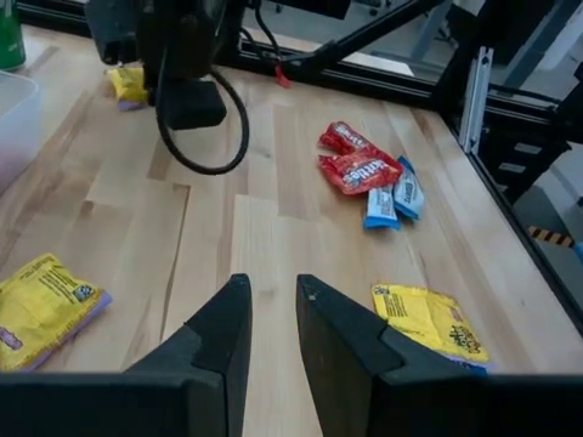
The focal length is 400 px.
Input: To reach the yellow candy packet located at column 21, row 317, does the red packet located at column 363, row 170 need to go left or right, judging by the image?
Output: left
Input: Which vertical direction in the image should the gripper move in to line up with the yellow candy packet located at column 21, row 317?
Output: down
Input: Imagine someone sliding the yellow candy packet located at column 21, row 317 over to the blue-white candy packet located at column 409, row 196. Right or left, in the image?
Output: right
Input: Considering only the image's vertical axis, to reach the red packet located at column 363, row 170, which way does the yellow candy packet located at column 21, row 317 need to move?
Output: up
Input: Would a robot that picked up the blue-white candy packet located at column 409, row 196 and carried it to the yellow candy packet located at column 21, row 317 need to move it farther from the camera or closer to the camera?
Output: closer
